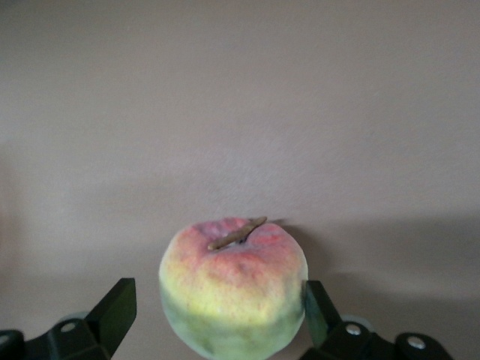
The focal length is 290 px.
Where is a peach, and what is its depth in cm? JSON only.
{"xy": [232, 289], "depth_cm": 13.2}
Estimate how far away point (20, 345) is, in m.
0.101
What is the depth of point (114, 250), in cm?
24.2
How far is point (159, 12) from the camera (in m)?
0.247
